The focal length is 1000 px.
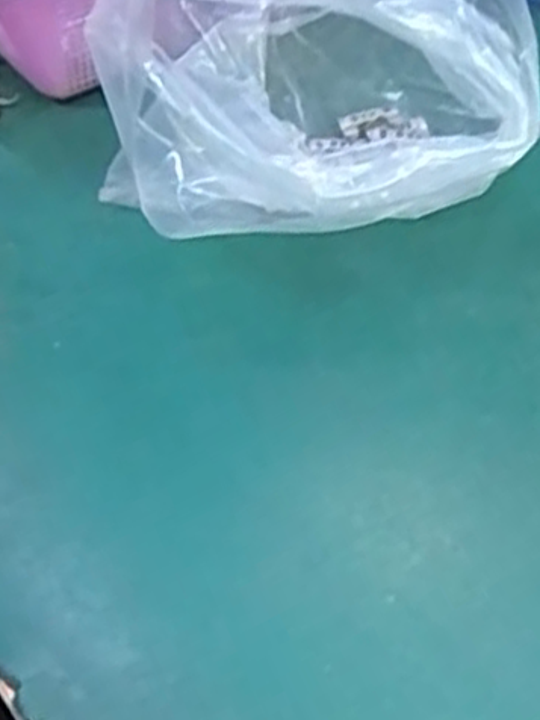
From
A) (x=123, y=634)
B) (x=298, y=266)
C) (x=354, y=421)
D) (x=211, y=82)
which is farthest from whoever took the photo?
(x=211, y=82)

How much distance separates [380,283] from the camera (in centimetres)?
41.1

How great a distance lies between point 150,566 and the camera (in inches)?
12.76

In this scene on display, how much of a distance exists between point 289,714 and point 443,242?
219 mm

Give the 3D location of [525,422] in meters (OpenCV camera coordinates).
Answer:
(0.091, 0.022, 0.352)

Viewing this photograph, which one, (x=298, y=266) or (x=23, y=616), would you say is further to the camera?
(x=298, y=266)

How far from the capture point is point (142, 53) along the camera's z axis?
0.41 meters

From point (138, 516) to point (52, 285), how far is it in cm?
13.0

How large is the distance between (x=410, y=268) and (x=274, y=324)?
6.5cm

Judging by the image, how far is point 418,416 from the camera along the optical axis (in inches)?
14.15

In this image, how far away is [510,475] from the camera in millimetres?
337

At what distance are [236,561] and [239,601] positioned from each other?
0.046ft

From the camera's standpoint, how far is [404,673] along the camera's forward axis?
0.29 meters

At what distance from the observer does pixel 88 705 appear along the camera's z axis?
0.960 ft

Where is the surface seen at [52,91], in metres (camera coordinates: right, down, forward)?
(-0.113, -0.140, 0.527)

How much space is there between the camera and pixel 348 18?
0.47 metres

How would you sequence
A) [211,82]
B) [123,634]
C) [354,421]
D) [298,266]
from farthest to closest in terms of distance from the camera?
[211,82] > [298,266] > [354,421] > [123,634]

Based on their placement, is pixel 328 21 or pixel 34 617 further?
pixel 328 21

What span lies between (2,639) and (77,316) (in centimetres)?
14.4

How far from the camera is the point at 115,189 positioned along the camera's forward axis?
0.46m

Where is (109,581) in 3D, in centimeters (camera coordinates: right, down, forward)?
(-5.0, 7.0, 32.1)

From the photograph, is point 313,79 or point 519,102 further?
point 313,79

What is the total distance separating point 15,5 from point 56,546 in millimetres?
264
